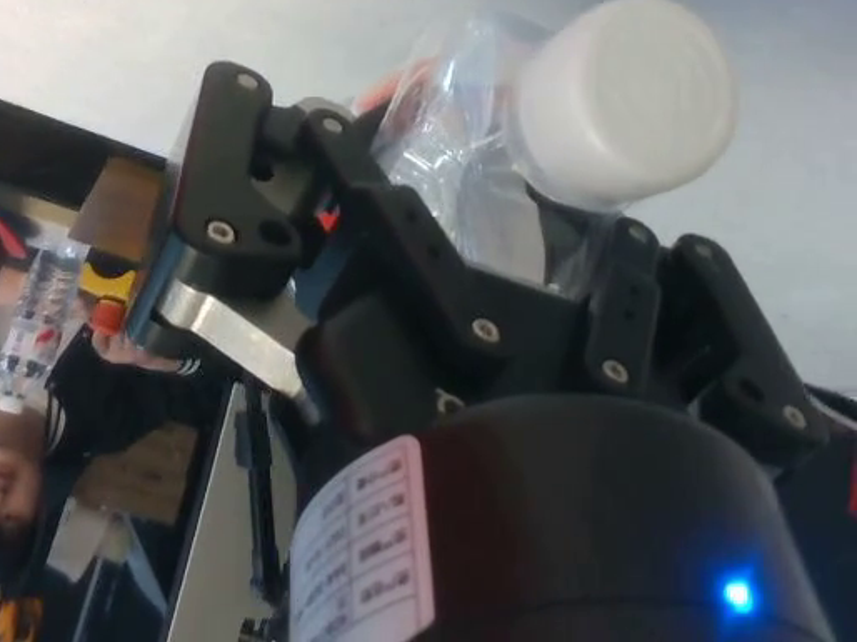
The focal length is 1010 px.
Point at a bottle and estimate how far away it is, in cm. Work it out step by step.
Pixel: (29, 352)
Opposite edges: (13, 317), (62, 334)
Size in the image = sqrt((62 - 13)^2 + (334 - 317)^2) = 52 px
Actual size: about 6.8 cm
Depth = focal length * actual size / size in the image = 1010 * 6.8 / 52 = 132.1 cm
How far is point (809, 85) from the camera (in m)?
0.358
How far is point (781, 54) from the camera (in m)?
0.343
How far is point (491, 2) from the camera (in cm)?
35.8
